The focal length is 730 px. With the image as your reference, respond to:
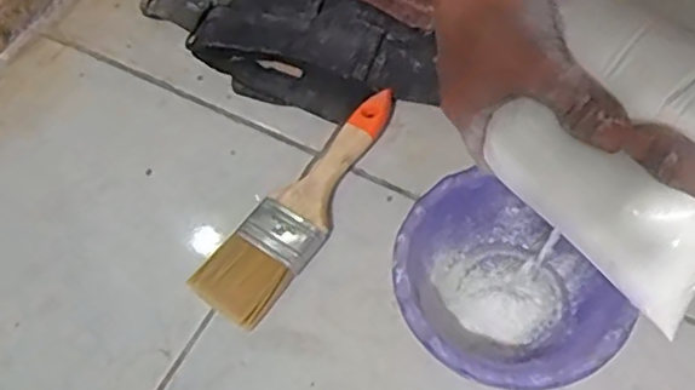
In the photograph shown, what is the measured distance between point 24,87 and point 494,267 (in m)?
0.374

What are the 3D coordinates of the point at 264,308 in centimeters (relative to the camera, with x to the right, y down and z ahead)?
(-5.1, 6.9, 44.8)

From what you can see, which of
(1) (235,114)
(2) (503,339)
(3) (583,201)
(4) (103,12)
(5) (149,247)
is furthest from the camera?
(4) (103,12)

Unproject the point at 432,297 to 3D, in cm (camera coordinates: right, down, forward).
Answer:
(5.1, 6.2, 44.2)

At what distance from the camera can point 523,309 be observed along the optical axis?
434mm

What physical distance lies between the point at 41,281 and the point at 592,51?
35.9cm

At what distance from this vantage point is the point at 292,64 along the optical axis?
0.514 m

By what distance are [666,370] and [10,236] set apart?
419 millimetres

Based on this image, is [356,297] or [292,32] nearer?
[356,297]

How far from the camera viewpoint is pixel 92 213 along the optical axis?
499mm

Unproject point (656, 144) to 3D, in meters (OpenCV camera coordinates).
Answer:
(0.138, -0.022, 0.327)

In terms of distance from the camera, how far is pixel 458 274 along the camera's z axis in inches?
17.93

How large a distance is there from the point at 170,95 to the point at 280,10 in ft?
0.339

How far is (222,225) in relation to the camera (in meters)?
0.489

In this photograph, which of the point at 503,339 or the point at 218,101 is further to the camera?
the point at 218,101

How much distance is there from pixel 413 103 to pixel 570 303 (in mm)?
175

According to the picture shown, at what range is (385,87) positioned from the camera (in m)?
0.515

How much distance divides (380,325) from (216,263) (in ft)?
0.358

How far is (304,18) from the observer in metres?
0.528

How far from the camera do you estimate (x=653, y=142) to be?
0.327 metres

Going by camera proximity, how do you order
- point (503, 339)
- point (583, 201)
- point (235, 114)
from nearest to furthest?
point (583, 201) < point (503, 339) < point (235, 114)

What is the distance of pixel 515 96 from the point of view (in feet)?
1.150
